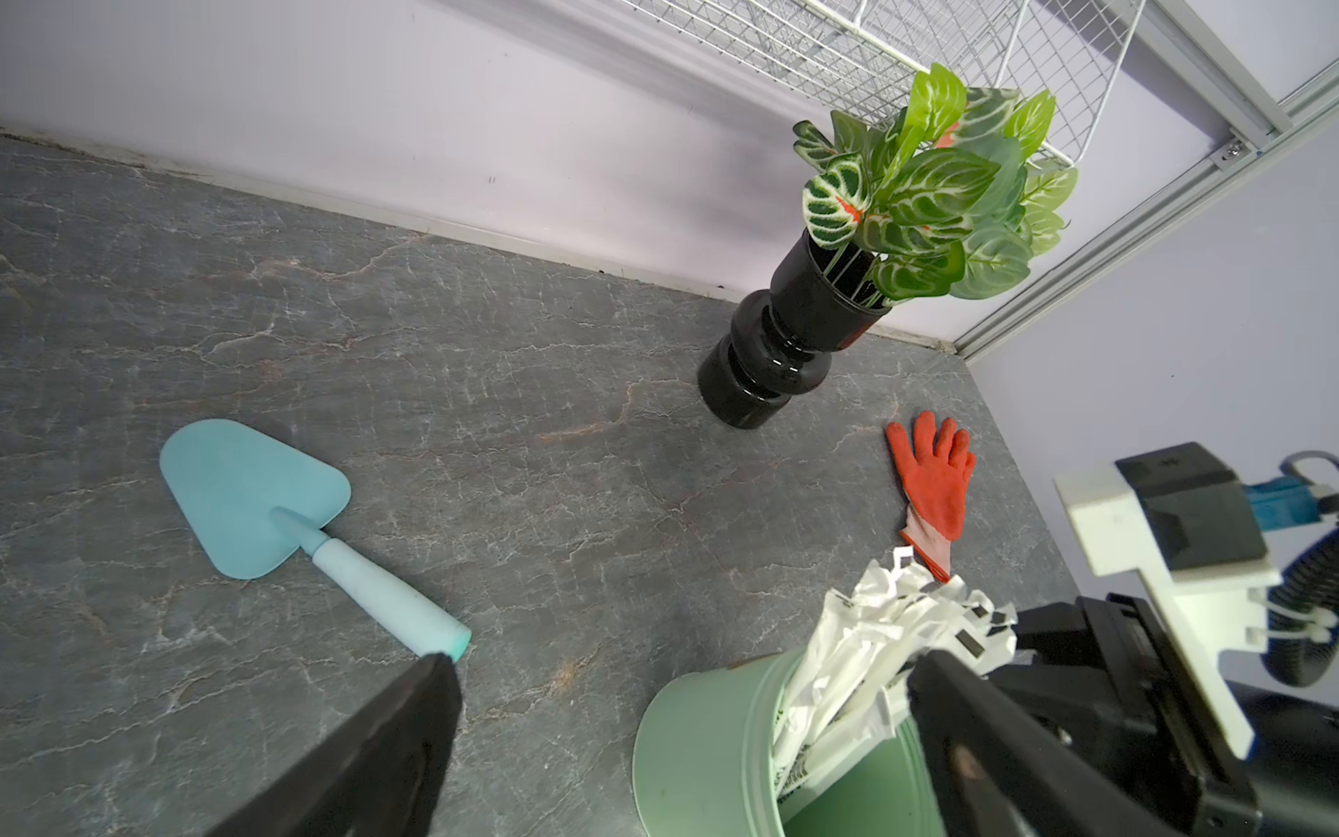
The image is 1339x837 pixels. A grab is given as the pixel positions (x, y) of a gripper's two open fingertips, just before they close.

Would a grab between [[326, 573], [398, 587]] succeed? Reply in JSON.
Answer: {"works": false, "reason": "too_narrow"}

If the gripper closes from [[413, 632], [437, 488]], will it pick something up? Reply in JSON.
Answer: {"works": false, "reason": "finger_hits_object"}

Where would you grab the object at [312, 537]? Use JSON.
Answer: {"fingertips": [[287, 592], [381, 527]]}

